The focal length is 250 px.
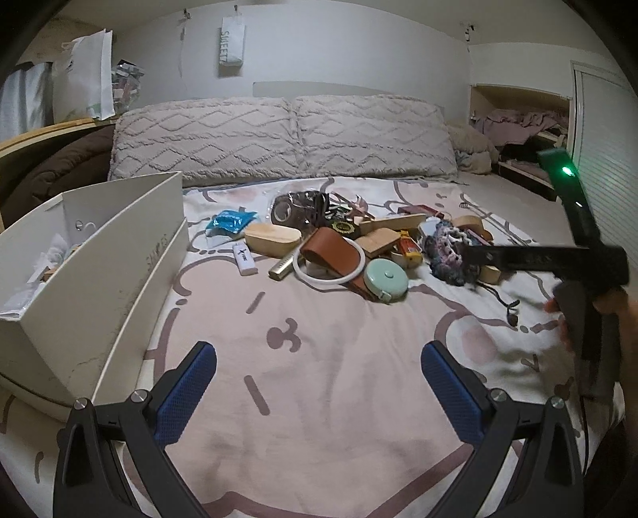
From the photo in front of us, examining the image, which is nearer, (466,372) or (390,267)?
(466,372)

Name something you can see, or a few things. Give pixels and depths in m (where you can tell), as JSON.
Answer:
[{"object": "patterned sheet", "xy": [319, 398], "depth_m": 0.153}, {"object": "wooden case", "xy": [272, 238], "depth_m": 0.314}, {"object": "white ring", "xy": [328, 274]}, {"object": "white open box", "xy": [99, 255]}, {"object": "mint tape measure", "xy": [385, 279], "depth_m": 0.246}, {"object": "brown leather strap", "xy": [330, 248], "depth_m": 0.271}]

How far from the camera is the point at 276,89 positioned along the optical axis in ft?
3.212

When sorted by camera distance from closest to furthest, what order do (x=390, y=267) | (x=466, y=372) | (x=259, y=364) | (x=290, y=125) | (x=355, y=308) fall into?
1. (x=466, y=372)
2. (x=259, y=364)
3. (x=355, y=308)
4. (x=390, y=267)
5. (x=290, y=125)

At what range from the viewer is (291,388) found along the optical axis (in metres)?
0.160

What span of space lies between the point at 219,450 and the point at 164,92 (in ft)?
4.818

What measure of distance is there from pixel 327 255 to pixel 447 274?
14.8cm

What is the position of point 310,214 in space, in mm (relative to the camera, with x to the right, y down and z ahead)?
(-9, -81, 330)

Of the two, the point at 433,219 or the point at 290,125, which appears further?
the point at 290,125

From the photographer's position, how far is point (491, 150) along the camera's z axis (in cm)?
102.3

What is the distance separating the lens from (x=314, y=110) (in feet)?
2.473

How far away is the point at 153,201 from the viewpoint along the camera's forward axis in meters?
0.204

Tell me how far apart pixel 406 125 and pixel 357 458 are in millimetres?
1025

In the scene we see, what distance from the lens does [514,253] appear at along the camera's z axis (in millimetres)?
139

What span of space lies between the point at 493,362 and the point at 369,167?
0.734 meters

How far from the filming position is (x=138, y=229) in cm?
17.4

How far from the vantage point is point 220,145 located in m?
0.630

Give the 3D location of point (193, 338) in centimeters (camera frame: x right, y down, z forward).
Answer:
(-10.7, 5.7, 19.1)
